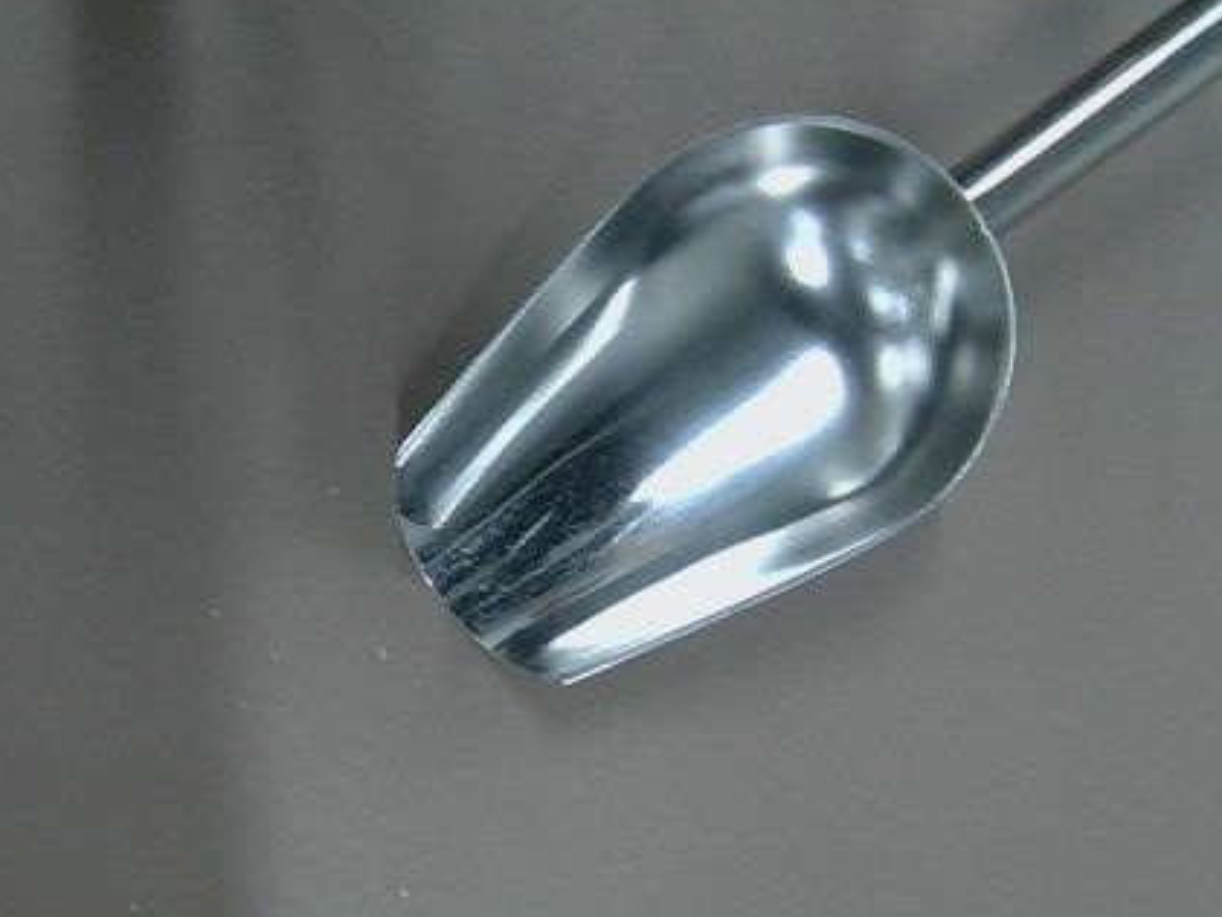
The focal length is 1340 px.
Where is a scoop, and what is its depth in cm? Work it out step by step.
Location: (756, 375)
Edge pixels: (741, 127), (1004, 390)
Size in pixels = √((1004 - 741)² + (390 - 127)²) = 372 px
Physical size ≈ 8.1 cm
Distance = focal length × physical size / size in pixels = 1340 × 8.1 / 372 = 29.2 cm
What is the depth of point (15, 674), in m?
0.342
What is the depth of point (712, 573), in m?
0.321
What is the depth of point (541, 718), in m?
0.344
